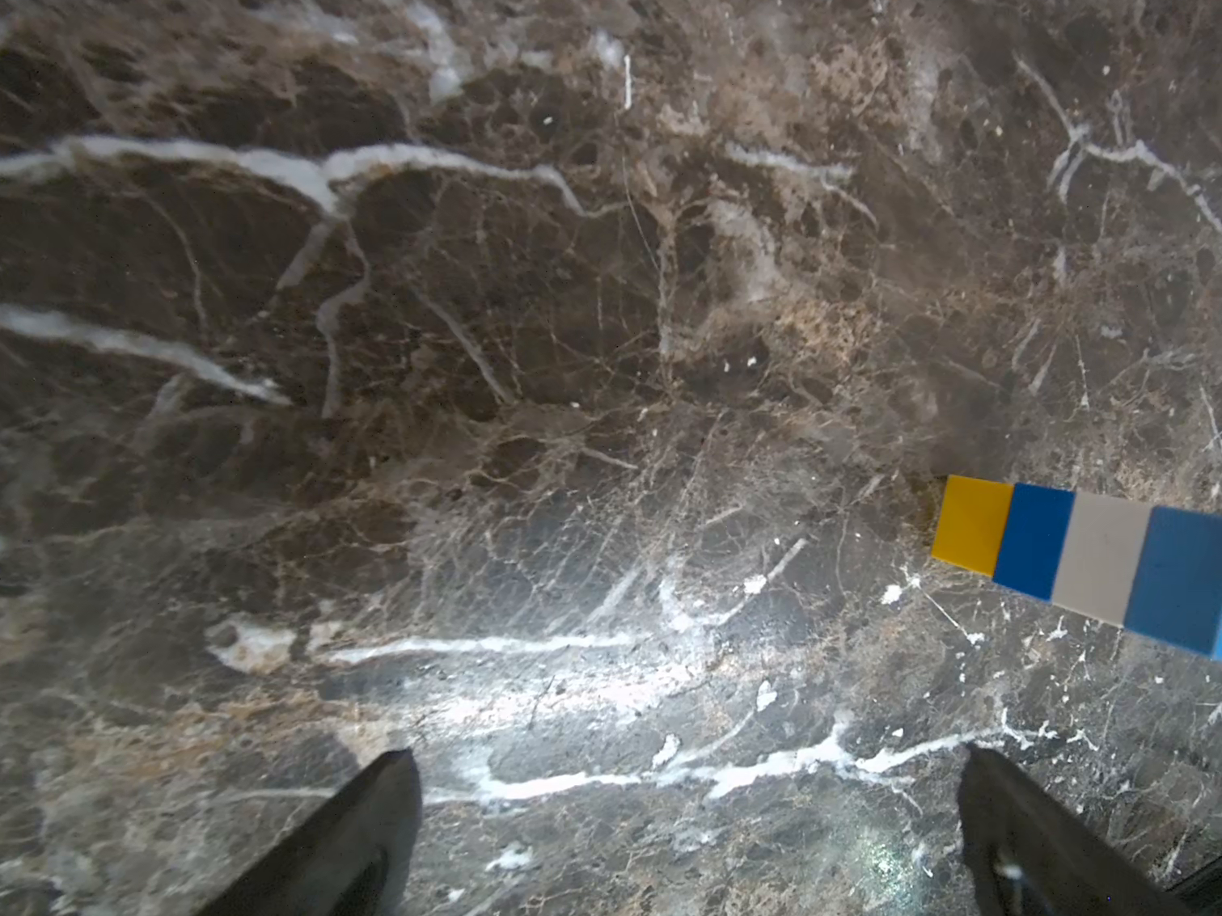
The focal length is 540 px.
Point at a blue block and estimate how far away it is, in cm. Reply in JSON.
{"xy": [1042, 506], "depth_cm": 16.8}
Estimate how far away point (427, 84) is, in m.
0.129
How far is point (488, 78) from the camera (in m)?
0.134
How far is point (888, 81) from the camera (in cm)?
18.2
